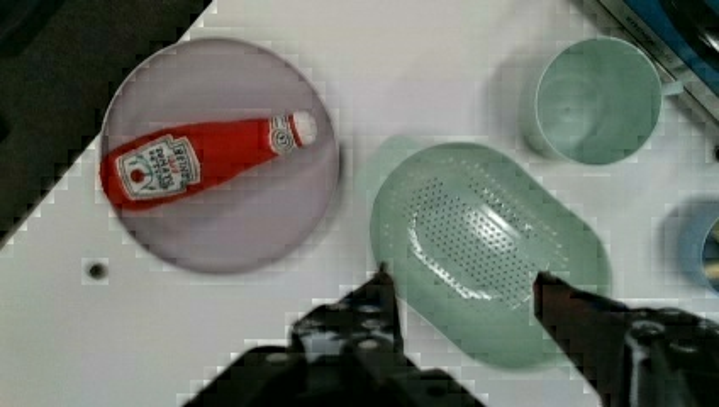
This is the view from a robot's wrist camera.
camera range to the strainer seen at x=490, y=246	55.5 cm
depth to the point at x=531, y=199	54.2 cm
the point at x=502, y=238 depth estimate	55.4 cm
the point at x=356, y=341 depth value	11.1 cm
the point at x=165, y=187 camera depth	51.7 cm
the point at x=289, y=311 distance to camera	57.1 cm
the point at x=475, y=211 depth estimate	55.5 cm
